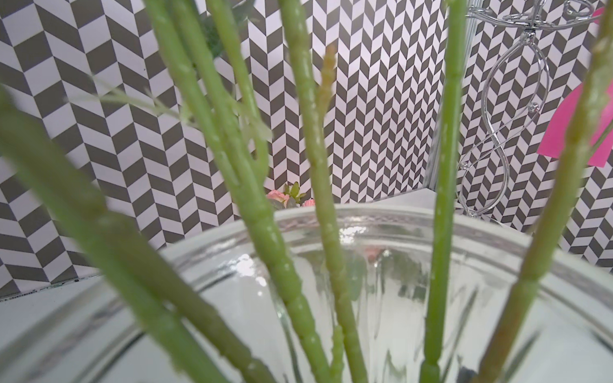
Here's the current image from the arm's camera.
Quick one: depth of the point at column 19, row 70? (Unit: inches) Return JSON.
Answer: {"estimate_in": 12.6}
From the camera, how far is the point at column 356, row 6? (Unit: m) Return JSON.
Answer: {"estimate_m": 0.497}
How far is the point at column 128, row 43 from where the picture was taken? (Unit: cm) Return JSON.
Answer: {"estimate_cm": 35.6}
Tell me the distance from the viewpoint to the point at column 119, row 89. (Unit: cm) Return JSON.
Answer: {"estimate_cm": 36.7}
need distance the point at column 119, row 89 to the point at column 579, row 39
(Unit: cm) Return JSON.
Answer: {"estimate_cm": 79.4}
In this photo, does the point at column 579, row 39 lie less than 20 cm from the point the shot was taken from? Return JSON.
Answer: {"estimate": false}
